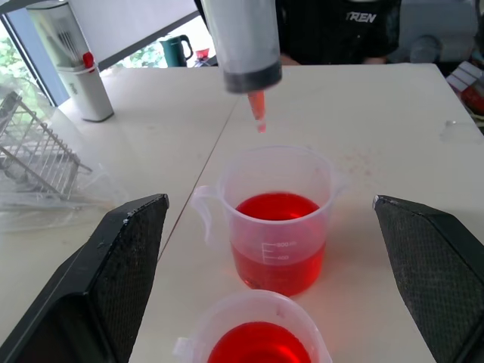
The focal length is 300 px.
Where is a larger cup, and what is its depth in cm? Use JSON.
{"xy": [277, 253], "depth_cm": 22.7}
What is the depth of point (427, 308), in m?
0.073
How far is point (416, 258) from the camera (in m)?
0.078
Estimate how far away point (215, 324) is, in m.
0.190
